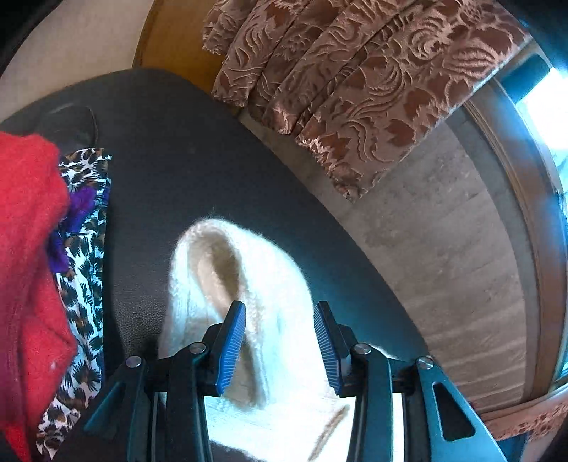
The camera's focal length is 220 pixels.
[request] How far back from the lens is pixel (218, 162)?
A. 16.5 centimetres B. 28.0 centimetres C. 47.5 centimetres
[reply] B
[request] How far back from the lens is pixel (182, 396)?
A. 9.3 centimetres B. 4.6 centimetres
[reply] B
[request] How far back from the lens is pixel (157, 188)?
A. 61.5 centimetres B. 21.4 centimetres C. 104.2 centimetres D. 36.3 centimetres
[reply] B
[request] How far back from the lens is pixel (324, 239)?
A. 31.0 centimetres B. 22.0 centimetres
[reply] A
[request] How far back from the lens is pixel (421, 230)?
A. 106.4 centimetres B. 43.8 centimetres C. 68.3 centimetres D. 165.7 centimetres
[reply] B
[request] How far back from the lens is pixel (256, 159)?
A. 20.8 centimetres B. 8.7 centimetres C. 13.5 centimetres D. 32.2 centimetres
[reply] D
